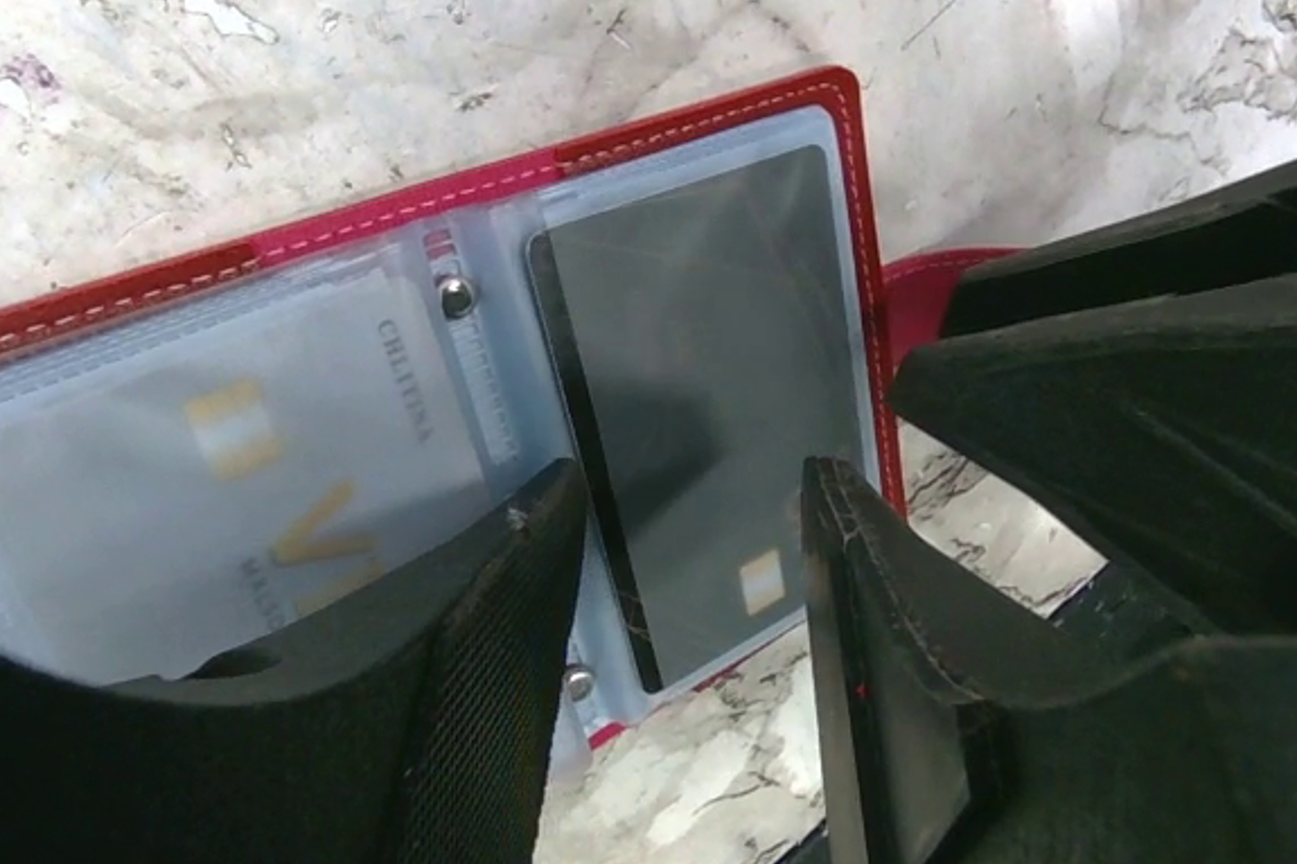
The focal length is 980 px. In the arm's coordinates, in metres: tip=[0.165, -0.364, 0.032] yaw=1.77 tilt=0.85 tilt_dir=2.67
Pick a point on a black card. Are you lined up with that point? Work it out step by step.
Black card: pixel (711, 368)
Going straight down, the gripper lands at: (654, 458)
Offset right in the image ≈ 0.011 m
Offset up in the image ≈ 0.013 m
Image right, in the arm's axes = (cos(yaw), sin(yaw)) = (cos(1.77), sin(1.77)) = (-0.198, 0.980)
Image up, in the arm's axes = (-sin(yaw), cos(yaw)) = (-0.980, -0.198)
Move = offset right * image right + offset up * image up = 0.011 * (-0.198, 0.980) + 0.013 * (-0.980, -0.198) = (-0.015, 0.008) m
New position = tip + move = (0.165, -0.364) + (-0.015, 0.008) = (0.150, -0.356) m
Distance to move = sqrt((-0.015)^2 + 0.008^2) = 0.017 m
Lined up (within 0.02 m)? 0.017 < 0.02, so yes
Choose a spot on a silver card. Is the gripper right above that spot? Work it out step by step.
Silver card: pixel (204, 481)
Going straight down, the gripper lands at: (654, 458)
Offset right in the image ≈ -0.064 m
Offset up in the image ≈ 0.011 m (measured in the arm's xy plane; from this camera angle, the point appears below the landing spot)
Image right, in the arm's axes = (cos(yaw), sin(yaw)) = (cos(1.77), sin(1.77)) = (-0.198, 0.980)
Image up, in the arm's axes = (-sin(yaw), cos(yaw)) = (-0.980, -0.198)
Move = offset right * image right + offset up * image up = -0.064 * (-0.198, 0.980) + 0.011 * (-0.980, -0.198) = (0.002, -0.065) m
New position = tip + move = (0.165, -0.364) + (0.002, -0.065) = (0.167, -0.429) m
Distance to move = sqrt(0.002^2 + (-0.065)^2) = 0.065 m
Lined up (within 0.02 m)? 0.065 >= 0.02, so no
